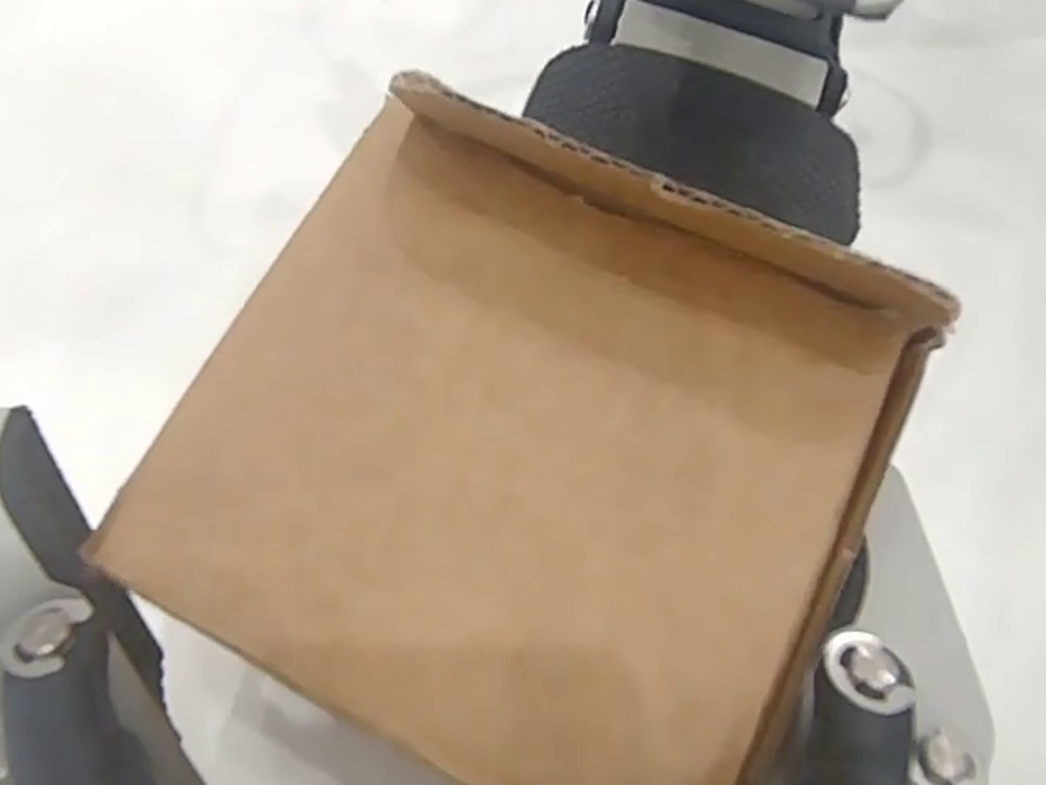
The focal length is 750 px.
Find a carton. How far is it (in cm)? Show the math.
Pixel: (519, 532)
Edges: (225, 332), (830, 600)
Span in the image = √((830 − 225)² + (600 − 332)²) = 662 px
Physical span ≈ 8.6 cm
Depth = focal length × physical span ÷ span in the image = 750 × 8.6 ÷ 662 = 9.7 cm
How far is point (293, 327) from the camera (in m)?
0.105
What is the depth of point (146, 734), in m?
0.080
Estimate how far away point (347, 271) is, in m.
0.110
